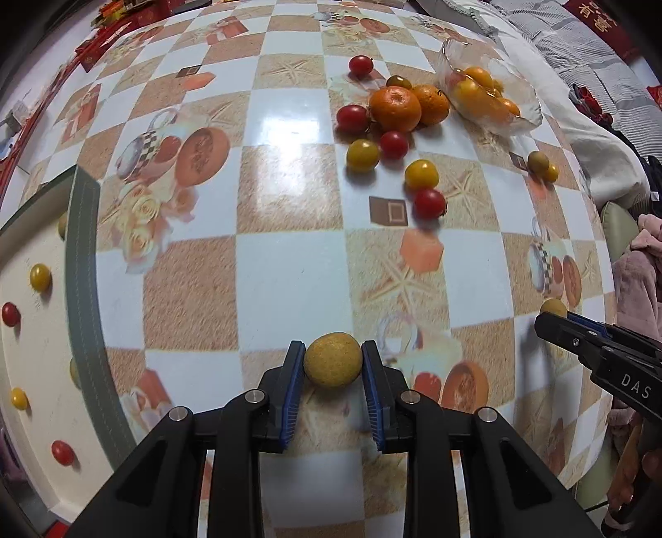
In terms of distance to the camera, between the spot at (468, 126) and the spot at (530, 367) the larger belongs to the spot at (468, 126).
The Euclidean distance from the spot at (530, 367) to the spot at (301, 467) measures 18.6 cm.
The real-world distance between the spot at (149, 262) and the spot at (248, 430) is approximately 12.6 cm.
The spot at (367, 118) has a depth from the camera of 14.7 cm.
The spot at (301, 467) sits 12.3 cm from the camera.
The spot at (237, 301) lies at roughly 13.4 cm from the camera.
